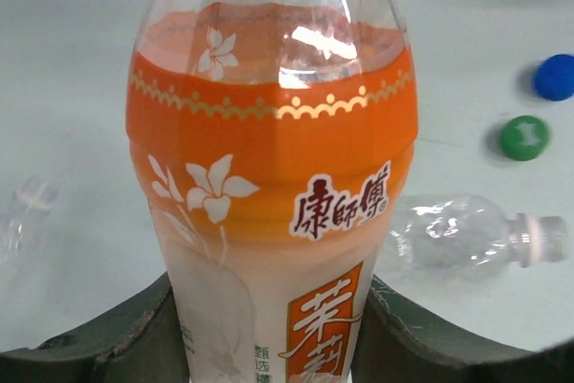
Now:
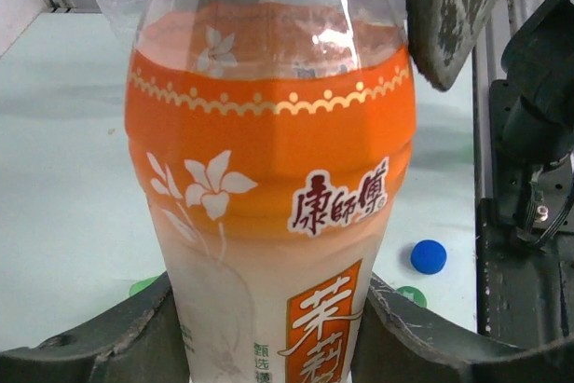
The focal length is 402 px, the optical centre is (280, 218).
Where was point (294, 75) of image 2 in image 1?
moved
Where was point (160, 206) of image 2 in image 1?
moved
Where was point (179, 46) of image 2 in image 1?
moved
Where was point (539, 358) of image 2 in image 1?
on the gripper
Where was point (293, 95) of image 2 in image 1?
moved
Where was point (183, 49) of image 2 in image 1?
moved
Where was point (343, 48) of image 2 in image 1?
moved
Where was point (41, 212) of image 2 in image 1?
[99, 58]
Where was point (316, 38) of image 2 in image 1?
moved
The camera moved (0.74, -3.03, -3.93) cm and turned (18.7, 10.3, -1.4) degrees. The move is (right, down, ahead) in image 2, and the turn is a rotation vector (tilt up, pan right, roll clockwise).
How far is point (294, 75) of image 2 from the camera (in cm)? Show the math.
In image 1: it moved, so can't triangulate
Depth ≈ 6.2 cm
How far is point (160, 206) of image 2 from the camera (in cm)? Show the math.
In image 1: it moved, so can't triangulate
Depth ≈ 7.8 cm
